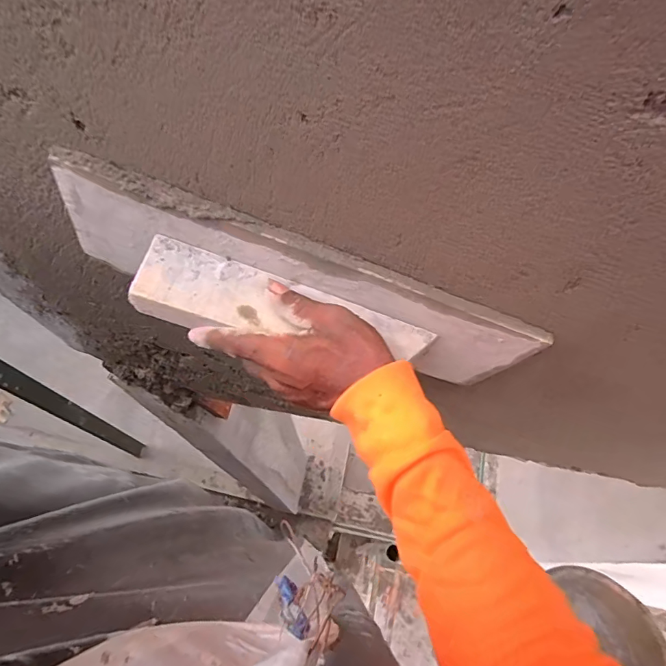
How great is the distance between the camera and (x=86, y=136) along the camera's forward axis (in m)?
0.295

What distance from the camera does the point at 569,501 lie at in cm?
178.5

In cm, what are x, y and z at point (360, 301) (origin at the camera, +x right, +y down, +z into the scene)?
(2.4, -2.7, 38.2)

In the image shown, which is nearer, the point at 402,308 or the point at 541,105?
the point at 541,105

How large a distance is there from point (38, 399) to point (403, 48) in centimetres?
261.2

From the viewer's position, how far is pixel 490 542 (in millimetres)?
284

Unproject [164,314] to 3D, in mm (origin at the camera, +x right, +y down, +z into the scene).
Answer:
(-137, -15, 353)

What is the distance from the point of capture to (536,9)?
0.176 meters

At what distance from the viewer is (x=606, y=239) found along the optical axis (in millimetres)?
273

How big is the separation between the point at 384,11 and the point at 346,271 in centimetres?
18.1

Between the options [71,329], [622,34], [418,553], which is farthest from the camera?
[71,329]

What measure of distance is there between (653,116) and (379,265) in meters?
0.187

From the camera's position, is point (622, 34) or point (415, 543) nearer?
point (622, 34)

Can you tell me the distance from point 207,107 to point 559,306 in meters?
0.290

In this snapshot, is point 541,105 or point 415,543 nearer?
point 541,105

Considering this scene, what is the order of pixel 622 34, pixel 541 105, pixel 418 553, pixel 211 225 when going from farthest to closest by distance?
pixel 211 225 > pixel 418 553 > pixel 541 105 > pixel 622 34

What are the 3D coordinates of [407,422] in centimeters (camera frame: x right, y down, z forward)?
(5.1, 6.2, 30.0)

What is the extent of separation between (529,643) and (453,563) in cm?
5.6

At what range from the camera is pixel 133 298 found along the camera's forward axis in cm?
33.9

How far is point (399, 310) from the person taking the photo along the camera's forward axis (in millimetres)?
381

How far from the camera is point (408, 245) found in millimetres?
321

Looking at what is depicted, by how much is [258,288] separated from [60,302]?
1.183 ft

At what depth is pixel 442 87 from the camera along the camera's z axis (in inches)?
8.38
